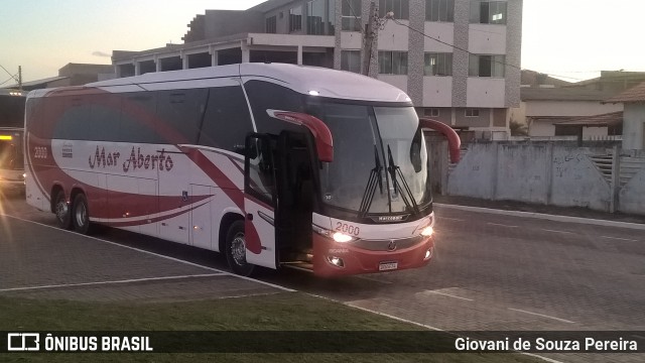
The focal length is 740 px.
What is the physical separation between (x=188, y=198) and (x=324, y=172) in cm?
393

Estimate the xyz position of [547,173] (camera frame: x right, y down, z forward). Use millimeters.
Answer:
(7883, -265, 25984)

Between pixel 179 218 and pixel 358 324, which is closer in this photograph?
pixel 358 324

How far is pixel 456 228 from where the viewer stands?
20.2 meters

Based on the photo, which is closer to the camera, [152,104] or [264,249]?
[264,249]

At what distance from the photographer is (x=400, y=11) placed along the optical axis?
51.3 m

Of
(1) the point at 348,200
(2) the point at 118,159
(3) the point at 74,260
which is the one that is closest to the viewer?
(1) the point at 348,200

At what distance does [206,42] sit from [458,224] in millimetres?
33072

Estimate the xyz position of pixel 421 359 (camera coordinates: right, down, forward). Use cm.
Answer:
(93, 166, 694)

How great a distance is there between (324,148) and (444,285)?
3463 mm

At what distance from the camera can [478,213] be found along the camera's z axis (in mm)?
25422

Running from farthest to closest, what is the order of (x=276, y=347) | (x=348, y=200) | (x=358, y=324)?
(x=348, y=200) → (x=358, y=324) → (x=276, y=347)

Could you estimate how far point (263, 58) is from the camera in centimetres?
5203

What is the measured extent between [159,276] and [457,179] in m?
20.0

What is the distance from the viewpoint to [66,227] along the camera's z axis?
18125 millimetres

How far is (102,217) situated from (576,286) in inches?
405

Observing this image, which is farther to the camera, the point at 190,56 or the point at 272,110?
the point at 190,56

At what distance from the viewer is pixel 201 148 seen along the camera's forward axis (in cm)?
1338

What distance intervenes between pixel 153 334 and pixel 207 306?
6.73 ft

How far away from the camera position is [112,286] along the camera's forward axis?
11.2 metres

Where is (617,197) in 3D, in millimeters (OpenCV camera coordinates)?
(9398, 498, 23672)

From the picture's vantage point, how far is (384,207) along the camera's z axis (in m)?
11.0

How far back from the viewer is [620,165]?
2355 cm
